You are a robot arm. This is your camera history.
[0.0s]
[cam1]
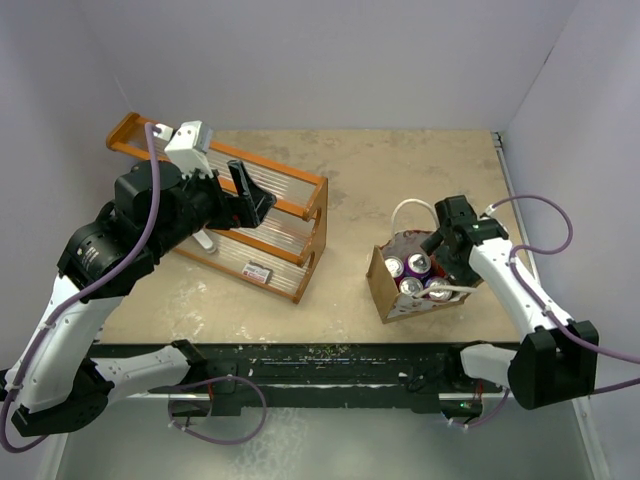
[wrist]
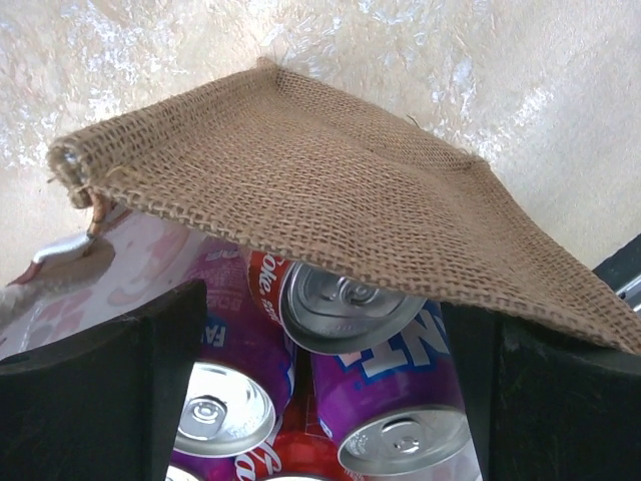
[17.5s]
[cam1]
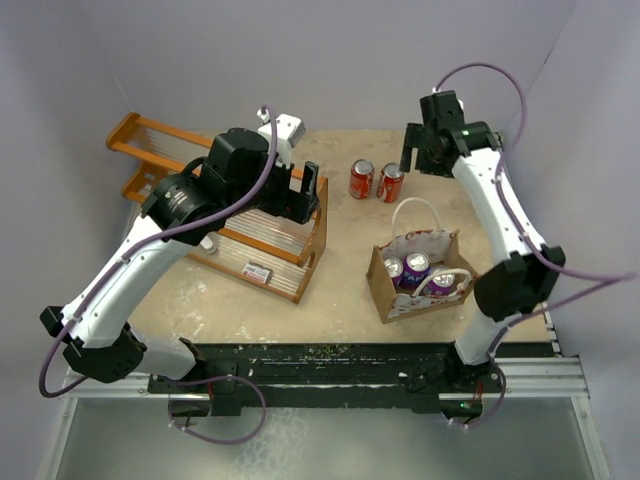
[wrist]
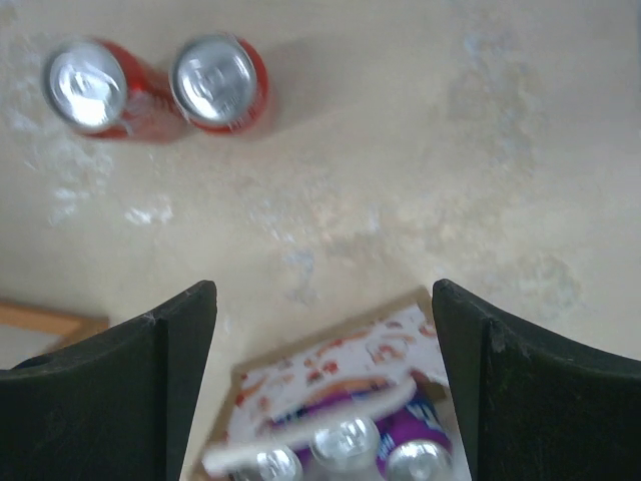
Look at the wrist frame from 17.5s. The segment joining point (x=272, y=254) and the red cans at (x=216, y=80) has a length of 7.2 in.
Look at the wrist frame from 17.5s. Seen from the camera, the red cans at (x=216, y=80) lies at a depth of 9.6 in.
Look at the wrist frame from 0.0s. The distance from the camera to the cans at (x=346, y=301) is 4.9 in.
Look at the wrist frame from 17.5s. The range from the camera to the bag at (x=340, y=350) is 13.2 in.
